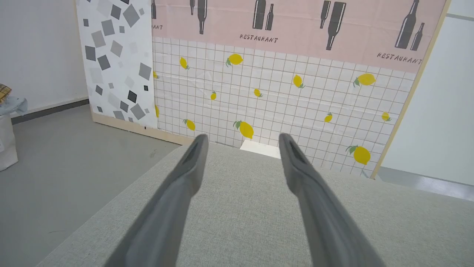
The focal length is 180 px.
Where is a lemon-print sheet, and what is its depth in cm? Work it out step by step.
Pixel: (254, 95)
Edges: (154, 83), (393, 125)
Size in the image = sqrt((393 - 154)^2 + (125 - 83)^2) = 243 px
True size: about 120.2 cm
Depth = focal length * true size / size in the image = 180 * 120.2 / 243 = 89.0 cm
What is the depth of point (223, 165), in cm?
40.6
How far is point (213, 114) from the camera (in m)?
0.984
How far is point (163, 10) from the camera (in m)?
0.833
